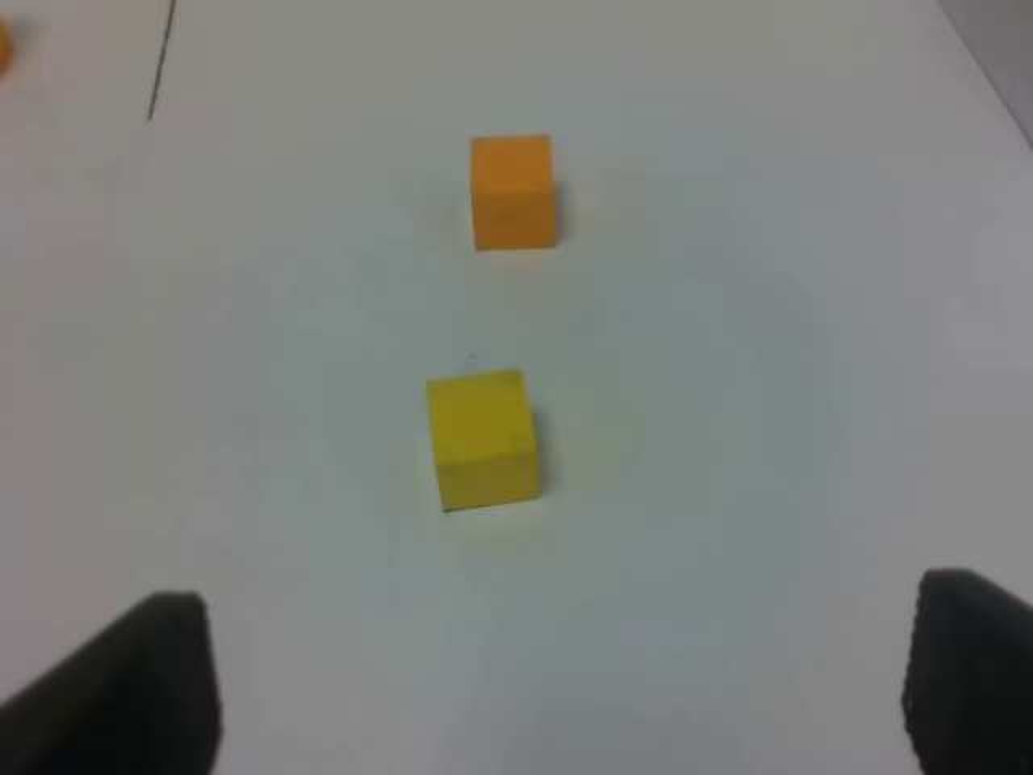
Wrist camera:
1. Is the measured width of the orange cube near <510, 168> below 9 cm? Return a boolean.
True
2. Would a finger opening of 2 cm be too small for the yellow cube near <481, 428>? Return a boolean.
True
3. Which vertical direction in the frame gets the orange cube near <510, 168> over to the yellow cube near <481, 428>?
Down
